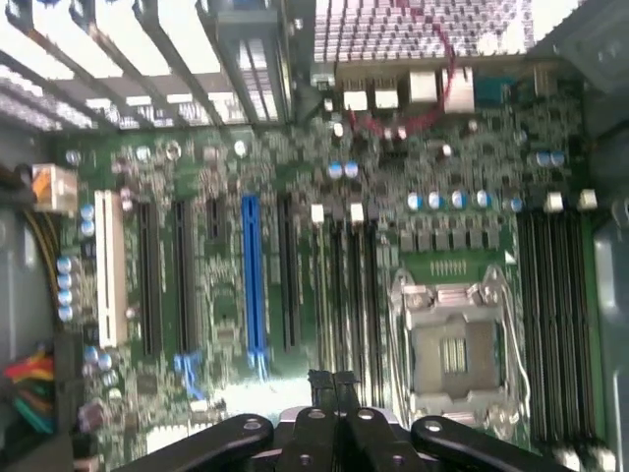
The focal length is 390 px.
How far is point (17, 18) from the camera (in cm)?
12.5
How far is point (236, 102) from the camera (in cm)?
19.7
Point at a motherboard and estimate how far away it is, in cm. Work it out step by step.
Location: (237, 265)
Edges: (60, 284), (589, 260)
Apparent size = √((589 - 60)² + (284 - 260)²) = 530 px
Physical size ≈ 31.4 cm
Distance from the camera = focal length · physical size / apparent size = 390 · 31.4 / 530 = 23.1 cm
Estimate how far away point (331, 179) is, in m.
0.230
